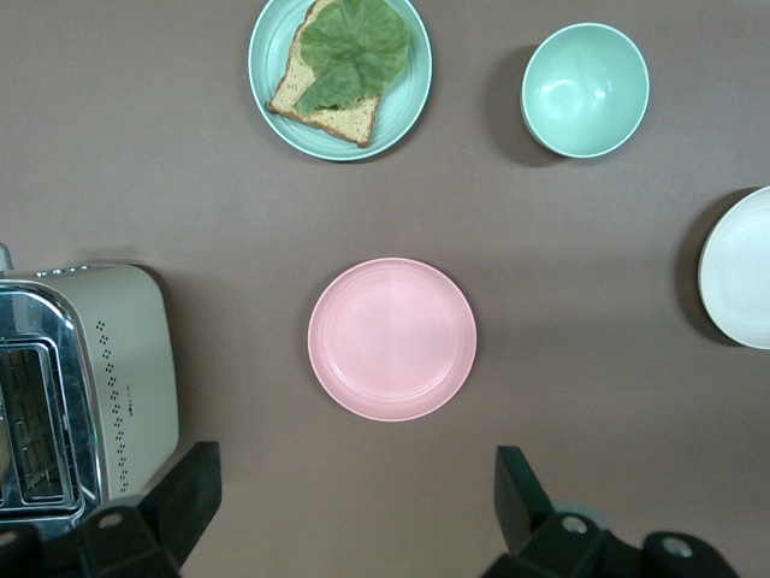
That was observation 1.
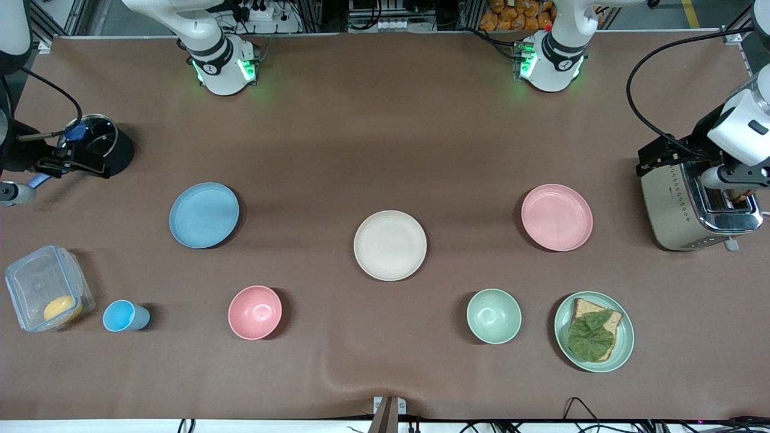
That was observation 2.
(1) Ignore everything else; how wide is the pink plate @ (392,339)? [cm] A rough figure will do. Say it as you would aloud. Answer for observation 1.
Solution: twenty centimetres
